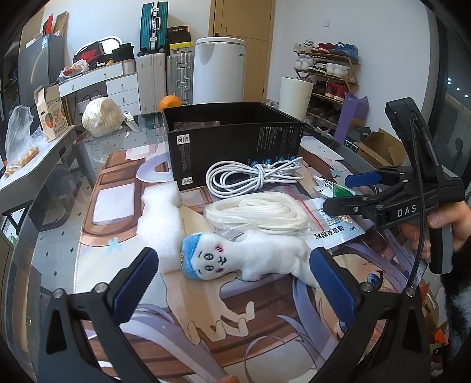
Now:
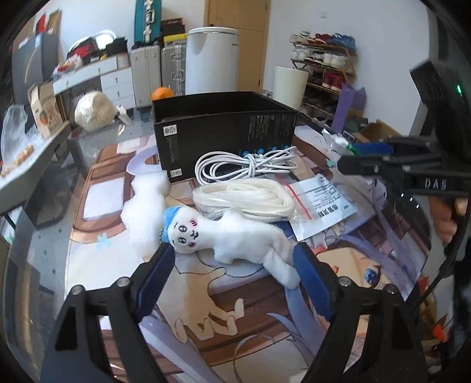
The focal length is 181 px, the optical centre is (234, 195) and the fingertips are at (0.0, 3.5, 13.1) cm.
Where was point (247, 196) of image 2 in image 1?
[261, 211]
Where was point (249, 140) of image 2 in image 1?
[257, 151]
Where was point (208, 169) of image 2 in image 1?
[219, 178]
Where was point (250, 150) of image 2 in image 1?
[259, 160]
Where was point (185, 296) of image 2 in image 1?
[197, 300]
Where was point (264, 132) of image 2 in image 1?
[272, 142]
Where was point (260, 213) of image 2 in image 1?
[276, 227]
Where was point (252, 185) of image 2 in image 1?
[265, 199]
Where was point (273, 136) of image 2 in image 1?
[281, 147]
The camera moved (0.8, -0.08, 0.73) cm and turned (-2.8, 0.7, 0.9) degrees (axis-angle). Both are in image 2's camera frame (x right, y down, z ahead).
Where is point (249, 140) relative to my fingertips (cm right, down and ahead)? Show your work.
Same point in image 1: (257, 151)
Lens distortion: small
With the camera's turn undone = (257, 151) rotated by (2.8, -0.7, -0.9) degrees = (254, 141)
Shift in x = 254 − 249 = 5 px, too small to triangulate
Estimated depth ≈ 20.8 cm
Right of the camera ≈ 1.7 cm
Down from the camera ≈ -6.5 cm
From the fingertips = (right, down, depth) − fingertips = (1.7, -6.5, 20.8) − (0.0, 3.5, 13.1) = (1.7, -10.0, 7.7) cm
Between the fingers? no
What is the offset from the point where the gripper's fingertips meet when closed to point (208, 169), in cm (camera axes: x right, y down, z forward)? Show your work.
Same point in image 1: (219, 178)
Lens distortion: small
With the camera's turn undone = (219, 178) rotated by (2.8, -0.7, -0.9) degrees = (216, 169)
Shift in x = 216 − 208 = 8 px, too small to triangulate
Estimated depth ≈ 19.9 cm
Right of the camera = (x − centre x) × depth ÷ focal length = (208 − 234) × 19.9 ÷ 181 = -2.9 cm
Down from the camera = (y − centre y) × depth ÷ focal length = (169 − 195) × 19.9 ÷ 181 = -2.9 cm
From the fingertips = (right, down, depth) − fingertips = (-2.9, -2.9, 19.9) − (0.0, 3.5, 13.1) = (-2.9, -6.4, 6.8) cm
Between the fingers? no
